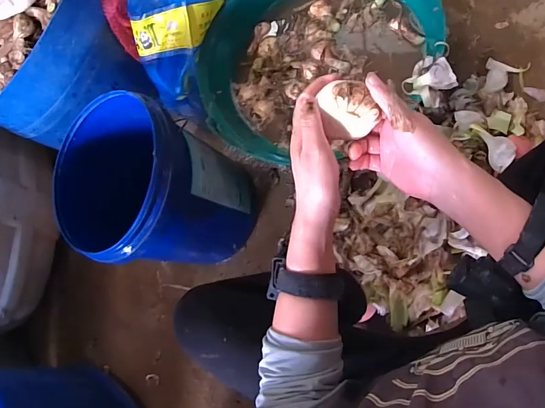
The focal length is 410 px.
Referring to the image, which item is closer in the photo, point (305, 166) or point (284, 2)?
point (305, 166)

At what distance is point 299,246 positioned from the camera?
1.242 feet

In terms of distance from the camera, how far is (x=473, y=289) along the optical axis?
13.31 inches

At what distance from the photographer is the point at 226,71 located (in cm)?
93.7

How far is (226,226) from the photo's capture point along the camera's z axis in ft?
2.953

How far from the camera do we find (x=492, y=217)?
313 mm

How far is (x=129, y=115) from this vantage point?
0.866m

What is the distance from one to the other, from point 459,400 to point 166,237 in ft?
1.915

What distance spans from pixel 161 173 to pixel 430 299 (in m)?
0.529

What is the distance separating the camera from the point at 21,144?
1.098 m

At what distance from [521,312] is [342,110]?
0.264 metres

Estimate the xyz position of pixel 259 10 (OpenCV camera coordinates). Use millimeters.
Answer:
(-42, -475, 935)

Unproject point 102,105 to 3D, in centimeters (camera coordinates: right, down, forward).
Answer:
(-35.6, -18.9, 77.6)

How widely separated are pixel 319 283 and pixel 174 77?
0.835 meters

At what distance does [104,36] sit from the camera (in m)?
0.906

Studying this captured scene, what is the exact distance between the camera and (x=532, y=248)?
0.292 meters

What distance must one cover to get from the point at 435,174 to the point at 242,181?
2.090ft

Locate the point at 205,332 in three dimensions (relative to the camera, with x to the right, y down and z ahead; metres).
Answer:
(-0.086, 0.160, 0.485)

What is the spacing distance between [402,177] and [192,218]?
1.580 feet
